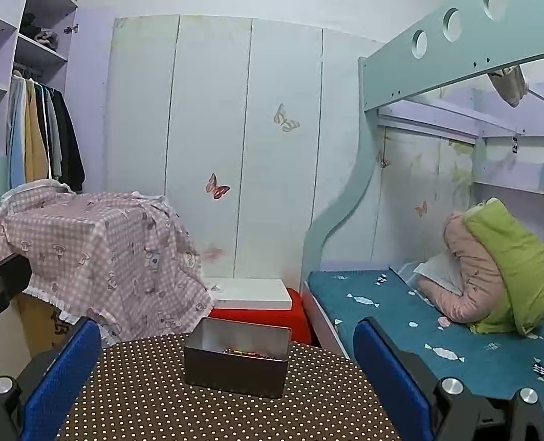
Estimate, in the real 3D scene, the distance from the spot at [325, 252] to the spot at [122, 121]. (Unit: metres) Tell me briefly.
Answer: Somewhere around 1.32 meters.
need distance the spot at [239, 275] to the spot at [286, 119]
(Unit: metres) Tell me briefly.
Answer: Straight line: 0.89 meters.
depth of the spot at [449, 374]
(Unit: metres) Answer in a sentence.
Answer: Its depth is about 0.83 meters.
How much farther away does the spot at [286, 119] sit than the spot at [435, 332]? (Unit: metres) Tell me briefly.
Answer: 0.50 meters behind.
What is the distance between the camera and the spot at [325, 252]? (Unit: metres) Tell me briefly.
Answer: Approximately 1.75 meters.
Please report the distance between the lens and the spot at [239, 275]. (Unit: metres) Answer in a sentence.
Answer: That's 1.73 meters.
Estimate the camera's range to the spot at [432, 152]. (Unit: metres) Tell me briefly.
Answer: 1.75 meters from the camera.
